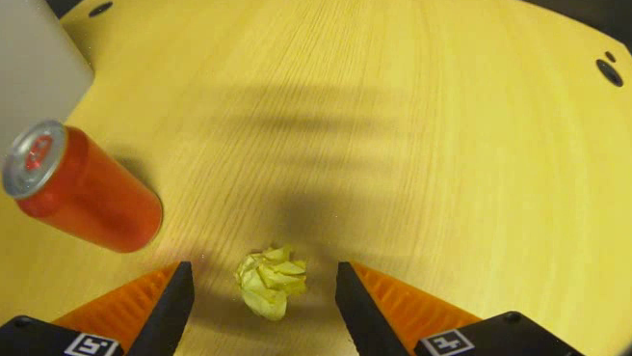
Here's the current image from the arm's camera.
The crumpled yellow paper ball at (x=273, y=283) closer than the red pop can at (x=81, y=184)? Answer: no
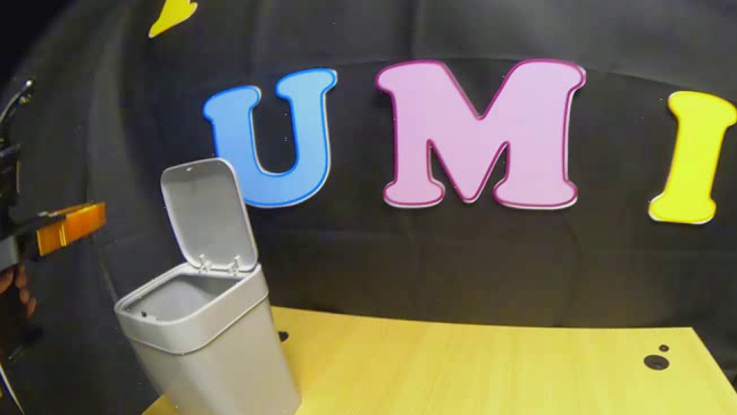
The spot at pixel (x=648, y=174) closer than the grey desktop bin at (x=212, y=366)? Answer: no
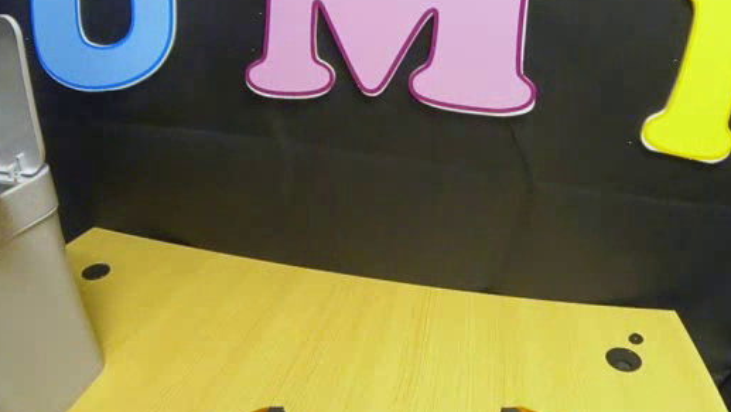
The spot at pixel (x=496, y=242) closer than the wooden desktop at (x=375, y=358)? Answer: no
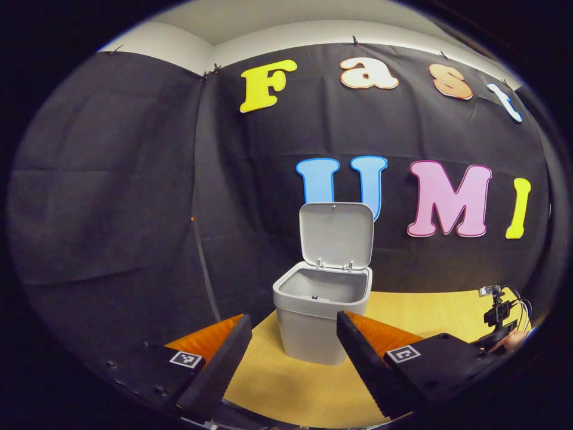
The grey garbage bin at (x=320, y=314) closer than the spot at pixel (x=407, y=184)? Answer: yes
